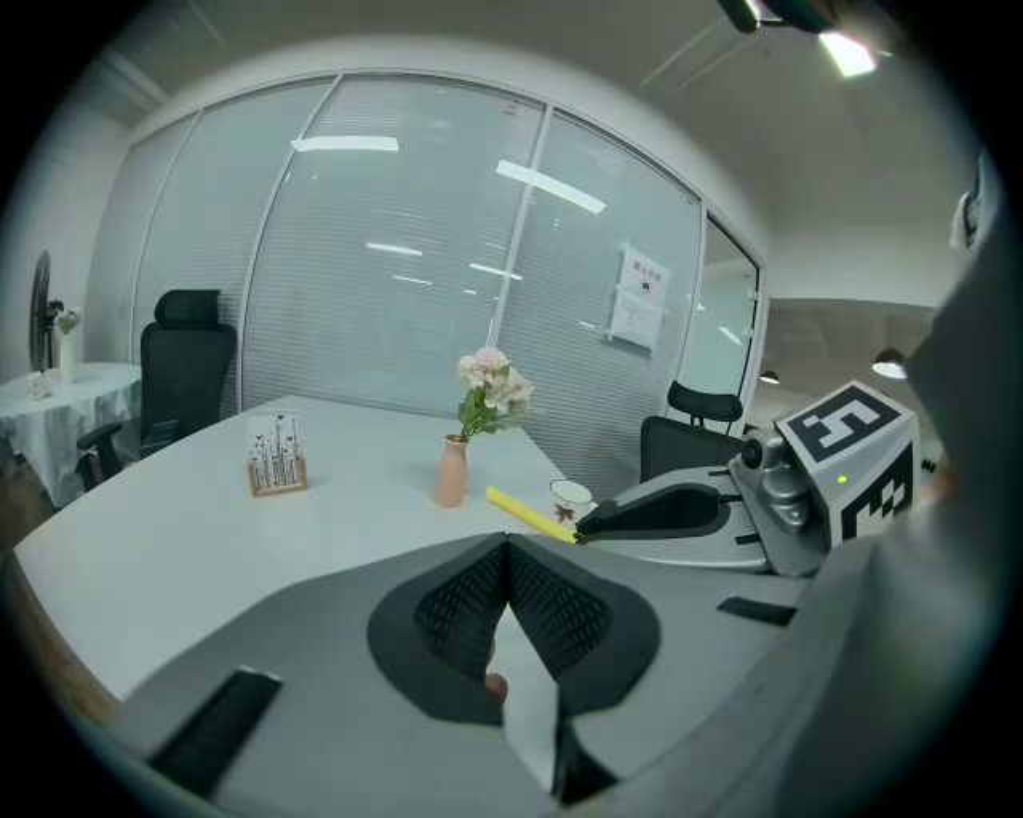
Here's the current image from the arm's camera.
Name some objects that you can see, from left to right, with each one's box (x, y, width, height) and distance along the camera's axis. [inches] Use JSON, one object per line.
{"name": "pink vase", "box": [435, 435, 33, 73], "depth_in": 16.7}
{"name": "white flower bouquet", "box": [457, 347, 77, 94], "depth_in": 15.1}
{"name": "white paper sign", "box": [609, 244, 62, 106], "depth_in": 43.5}
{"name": "black office chair", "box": [641, 382, 102, 99], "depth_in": 33.9}

